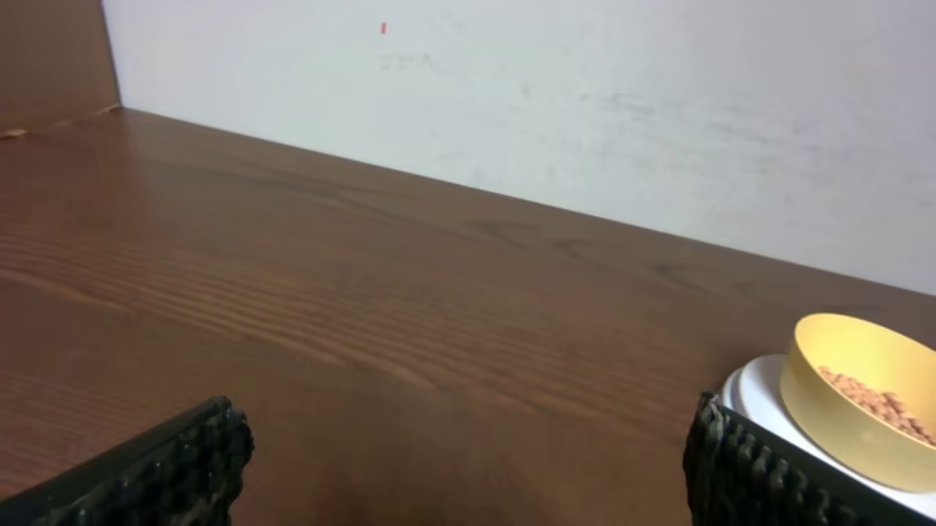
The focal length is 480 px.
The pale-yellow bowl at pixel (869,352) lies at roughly thirty-three centimetres from the camera.
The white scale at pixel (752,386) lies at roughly thirty-three centimetres from the camera.
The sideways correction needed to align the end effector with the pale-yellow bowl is twenty-eight centimetres right.
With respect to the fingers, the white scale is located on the right.
